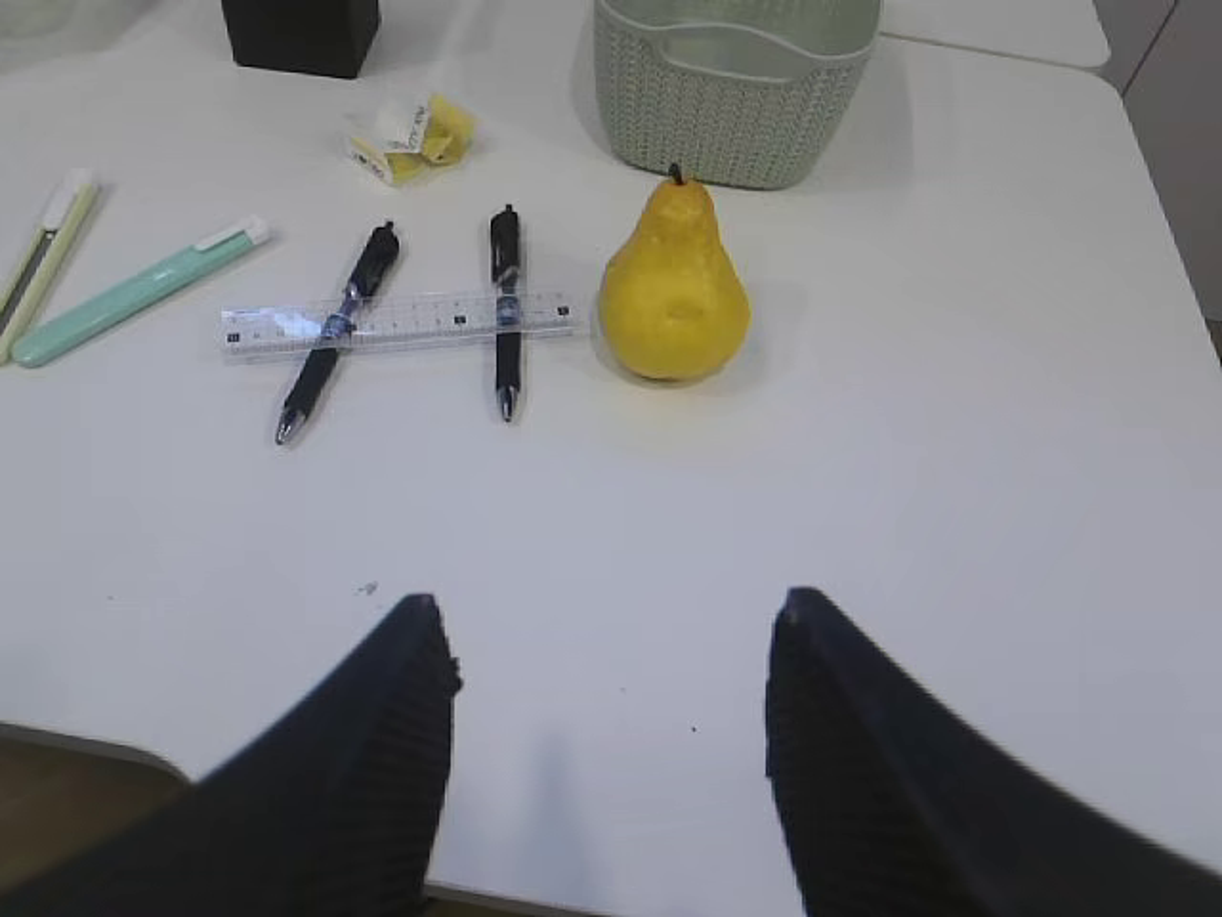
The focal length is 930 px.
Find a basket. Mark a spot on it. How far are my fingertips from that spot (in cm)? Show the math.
Where the fingertips would meet: pixel (605, 619), depth ≈ 12.1 cm
Basket: pixel (732, 90), depth ≈ 48.5 cm
Forward = object depth - fingertip depth = 48.5 - 12.1 = 36.4 cm
Right of the fingertips ≈ 6.2 cm
Down from the fingertips ≈ -19.7 cm
Distance = √(forward² + right² + down²) = √(36.4² + 6.2² + (-19.7)²) = 41.9 cm
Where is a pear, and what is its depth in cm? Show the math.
Pixel: (673, 300)
Edges: (632, 371), (718, 234)
Apparent size = √((718 - 632)² + (371 - 234)²) = 162 px
Real size ≈ 7.2 cm
Distance from the camera = focal length × real size / apparent size = 930 × 7.2 / 162 = 41.3 cm
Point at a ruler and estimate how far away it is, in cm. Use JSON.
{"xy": [426, 319], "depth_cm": 44.1}
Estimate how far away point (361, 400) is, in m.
0.422
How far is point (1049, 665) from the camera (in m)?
0.373
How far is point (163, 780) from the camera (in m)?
0.324
